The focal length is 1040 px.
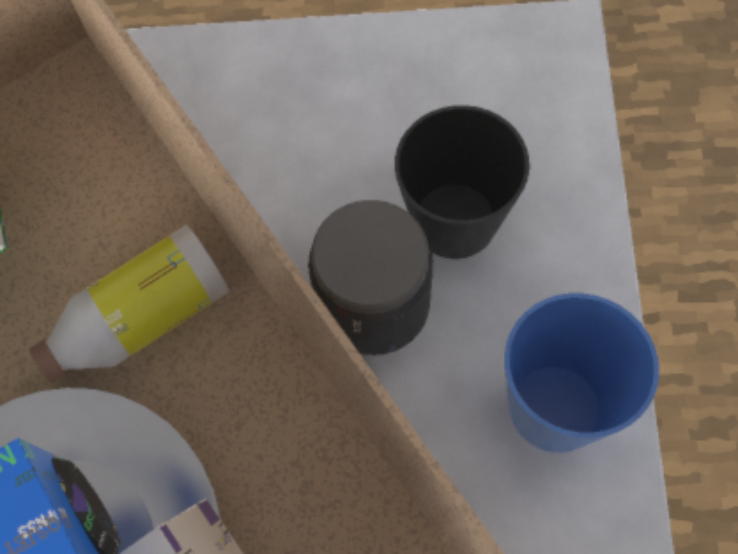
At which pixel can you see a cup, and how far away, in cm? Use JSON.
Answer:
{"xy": [577, 370], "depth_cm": 73.9}

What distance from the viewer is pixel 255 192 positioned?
0.80m

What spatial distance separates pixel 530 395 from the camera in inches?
29.07

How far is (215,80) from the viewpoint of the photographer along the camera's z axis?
84.0cm

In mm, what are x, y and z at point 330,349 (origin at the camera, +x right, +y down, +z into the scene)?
(-24, 44, 640)

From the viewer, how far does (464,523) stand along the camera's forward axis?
562mm

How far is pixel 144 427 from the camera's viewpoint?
2.362 ft

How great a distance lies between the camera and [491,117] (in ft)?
2.35

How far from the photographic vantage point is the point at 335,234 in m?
0.68

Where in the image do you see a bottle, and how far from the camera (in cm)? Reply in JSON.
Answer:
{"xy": [131, 307], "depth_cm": 71.0}

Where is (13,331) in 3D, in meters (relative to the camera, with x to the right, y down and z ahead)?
(-0.268, 0.042, 0.765)

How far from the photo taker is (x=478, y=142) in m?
0.74
